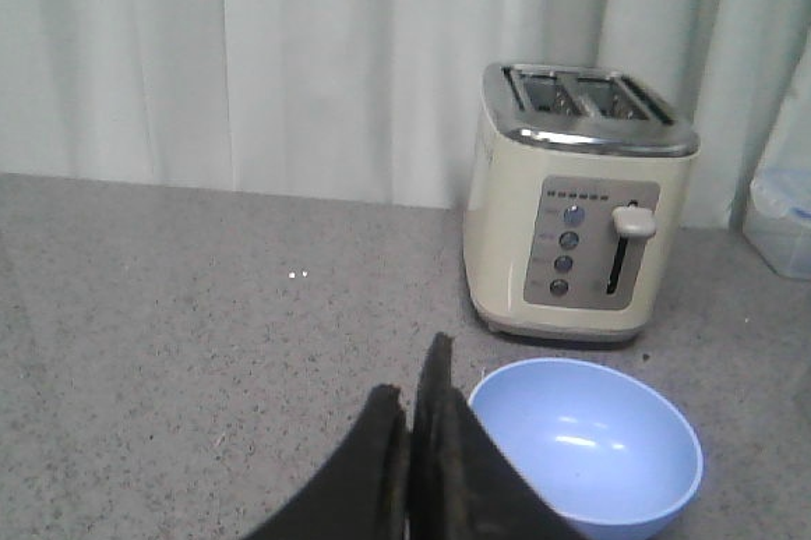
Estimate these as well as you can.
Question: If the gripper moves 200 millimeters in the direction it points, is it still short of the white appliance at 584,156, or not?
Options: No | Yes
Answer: Yes

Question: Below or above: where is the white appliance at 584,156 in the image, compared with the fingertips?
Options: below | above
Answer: above

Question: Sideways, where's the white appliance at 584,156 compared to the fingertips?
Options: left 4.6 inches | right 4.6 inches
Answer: right 4.6 inches

